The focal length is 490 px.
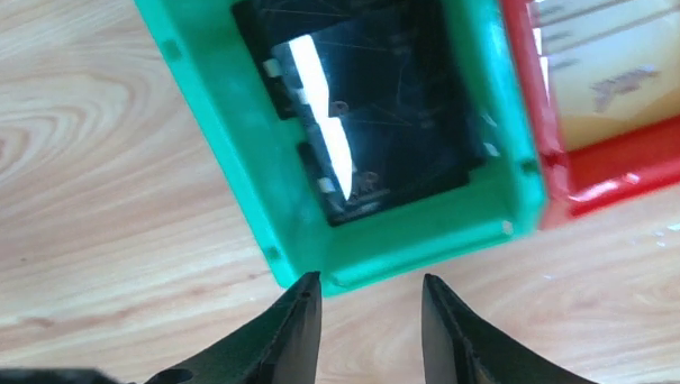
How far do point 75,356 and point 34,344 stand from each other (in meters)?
0.028

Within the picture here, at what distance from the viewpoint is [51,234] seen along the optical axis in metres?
0.308

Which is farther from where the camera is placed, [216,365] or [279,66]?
[279,66]

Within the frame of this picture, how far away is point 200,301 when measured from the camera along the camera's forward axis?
31.7 cm

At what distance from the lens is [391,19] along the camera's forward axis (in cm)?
24.1

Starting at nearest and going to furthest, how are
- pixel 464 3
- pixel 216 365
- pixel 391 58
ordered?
pixel 216 365 < pixel 464 3 < pixel 391 58

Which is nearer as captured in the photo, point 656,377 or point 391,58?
point 391,58

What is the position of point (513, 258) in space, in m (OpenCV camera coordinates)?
(0.106, 0.041, 0.289)

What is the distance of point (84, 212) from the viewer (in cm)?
30.1

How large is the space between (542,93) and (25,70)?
262 mm

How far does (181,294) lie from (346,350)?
0.114 m

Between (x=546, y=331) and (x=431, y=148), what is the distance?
0.150m

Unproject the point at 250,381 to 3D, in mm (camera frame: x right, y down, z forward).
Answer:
(-13, 27, 69)

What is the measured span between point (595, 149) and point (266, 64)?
177 mm

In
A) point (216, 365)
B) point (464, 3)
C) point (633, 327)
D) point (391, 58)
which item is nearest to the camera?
point (216, 365)

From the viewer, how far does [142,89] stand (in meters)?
0.272

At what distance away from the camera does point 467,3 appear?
0.567ft

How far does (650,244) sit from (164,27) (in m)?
0.282

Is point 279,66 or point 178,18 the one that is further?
point 279,66

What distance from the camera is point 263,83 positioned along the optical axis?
0.258 metres

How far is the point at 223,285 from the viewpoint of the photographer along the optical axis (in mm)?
311

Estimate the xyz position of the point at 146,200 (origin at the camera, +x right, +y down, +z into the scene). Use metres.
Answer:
(-0.113, 0.005, 0.294)

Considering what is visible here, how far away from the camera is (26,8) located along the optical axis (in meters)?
0.262
